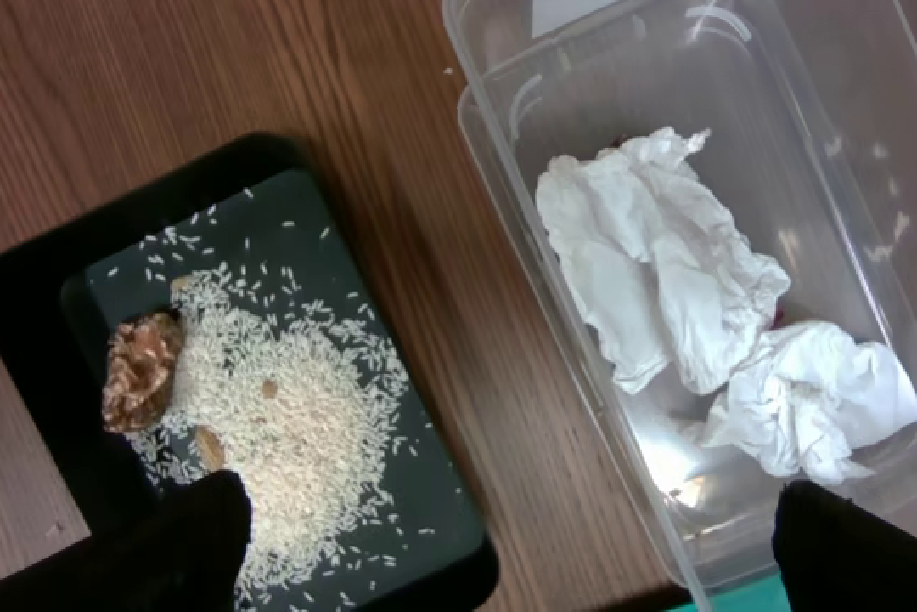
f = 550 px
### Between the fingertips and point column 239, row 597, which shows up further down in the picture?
Point column 239, row 597 is further down in the picture.

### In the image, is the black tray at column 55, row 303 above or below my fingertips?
The black tray at column 55, row 303 appears above the fingertips in the image.

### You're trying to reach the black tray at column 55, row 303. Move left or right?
Hmm, left.

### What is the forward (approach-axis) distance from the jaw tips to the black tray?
I'd say 21.1 cm.

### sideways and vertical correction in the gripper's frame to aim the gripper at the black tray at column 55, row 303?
Move the gripper 26.4 cm left and 6.3 cm down.

